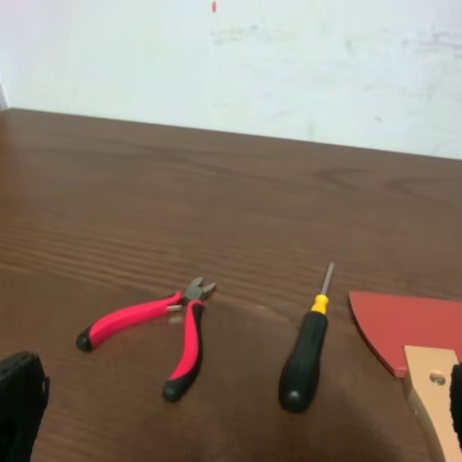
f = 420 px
1. Should someone who says the rounded orange-red blade appears left of the gripper in the wrist camera view be corrected? Return JSON.
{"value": "yes"}
2. With the gripper at the image centre, which of its sides is less likely to bump the rounded orange-red blade, left or right? Return JSON.
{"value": "left"}
